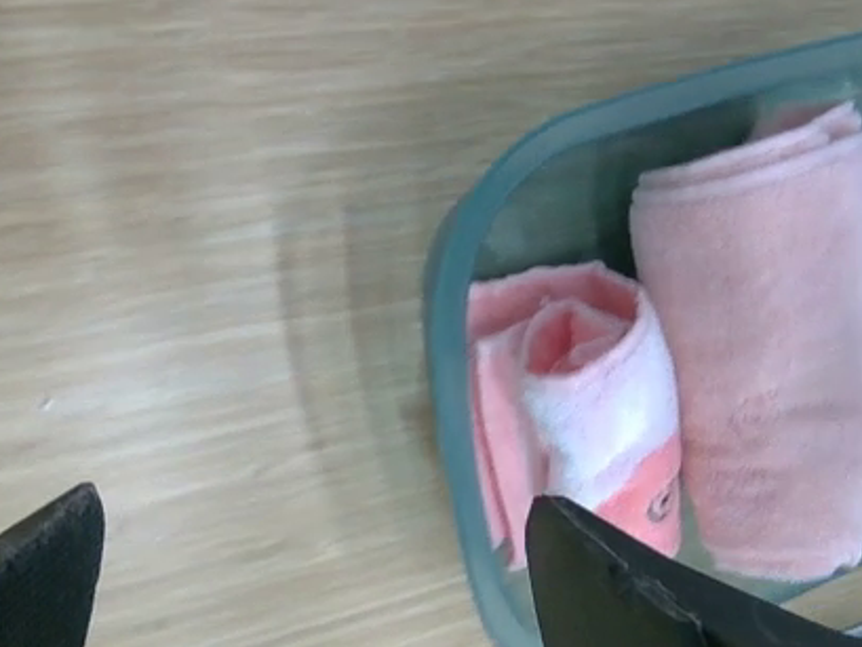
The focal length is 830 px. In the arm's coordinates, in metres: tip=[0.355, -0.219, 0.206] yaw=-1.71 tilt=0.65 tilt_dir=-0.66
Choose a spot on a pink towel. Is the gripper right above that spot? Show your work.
Pink towel: pixel (757, 260)
Going straight down, the gripper lands at: (146, 299)
Offset right in the picture ≈ 0.226 m
Offset up in the picture ≈ 0.017 m
Picture right, in the arm's axes = (cos(yaw), sin(yaw)) = (cos(-1.71), sin(-1.71)) = (-0.139, -0.990)
Picture up, in the arm's axes = (-sin(yaw), cos(yaw)) = (0.990, -0.139)
Move = offset right · picture right + offset up · picture up = 0.226 · (-0.139, -0.990) + 0.017 · (0.990, -0.139) = (-0.015, -0.226) m
Goal = tip + move = (0.355, -0.219) + (-0.015, -0.226) = (0.340, -0.445) m
Length of the move = √((-0.015)² + (-0.226)²) = 0.226 m
Lined up (within 0.02 m)? 0.226 ≥ 0.02, so no
